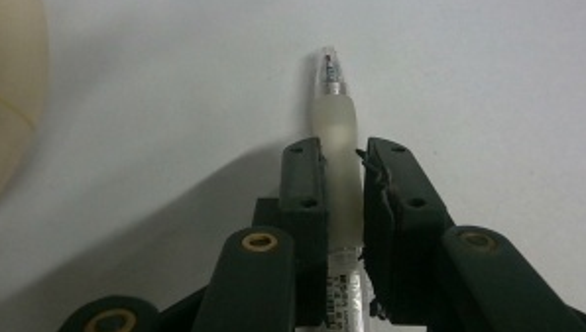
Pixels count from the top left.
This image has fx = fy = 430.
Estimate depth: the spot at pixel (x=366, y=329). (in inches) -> The range from the camera to the spot at pixel (x=366, y=329) is 3.3 in.
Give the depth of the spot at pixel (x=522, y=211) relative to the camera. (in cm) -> The range from the camera to the spot at pixel (x=522, y=211) is 13.0 cm.
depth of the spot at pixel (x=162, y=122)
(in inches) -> The distance from the camera to the spot at pixel (x=162, y=122) is 4.1 in.
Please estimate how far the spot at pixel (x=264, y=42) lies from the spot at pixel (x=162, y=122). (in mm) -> Straight-line distance, the spot at pixel (x=264, y=42) to the spot at pixel (x=162, y=122): 36 mm.
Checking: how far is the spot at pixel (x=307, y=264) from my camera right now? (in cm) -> From where the picture was taken, the spot at pixel (x=307, y=264) is about 7.4 cm away.
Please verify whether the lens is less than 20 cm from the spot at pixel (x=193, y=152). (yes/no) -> Yes.
